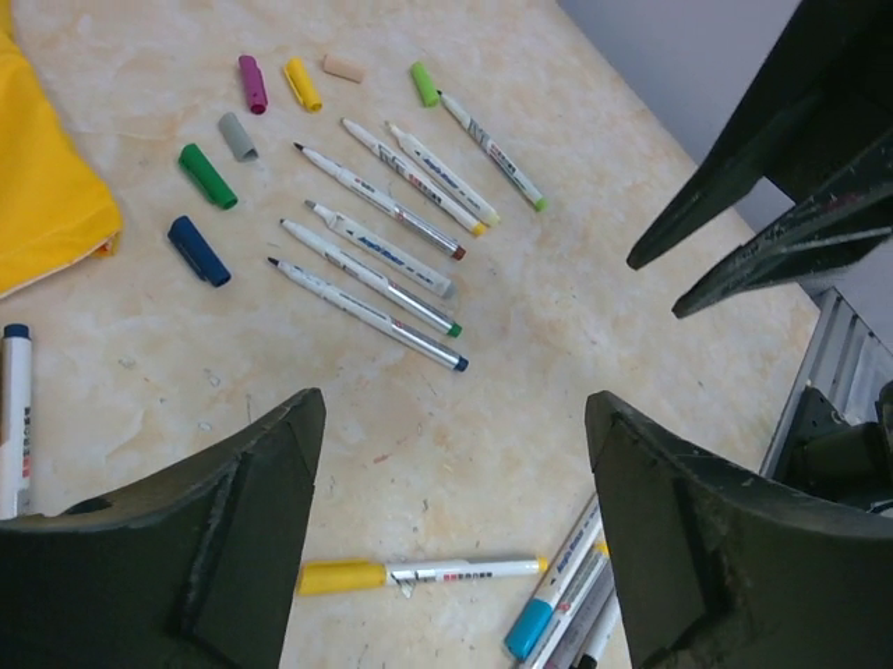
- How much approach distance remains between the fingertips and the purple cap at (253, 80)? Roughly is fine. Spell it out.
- twenty-eight centimetres
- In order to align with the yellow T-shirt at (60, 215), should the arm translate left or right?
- left
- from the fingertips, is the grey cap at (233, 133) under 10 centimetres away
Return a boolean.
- false
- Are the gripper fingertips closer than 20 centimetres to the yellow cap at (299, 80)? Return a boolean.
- false
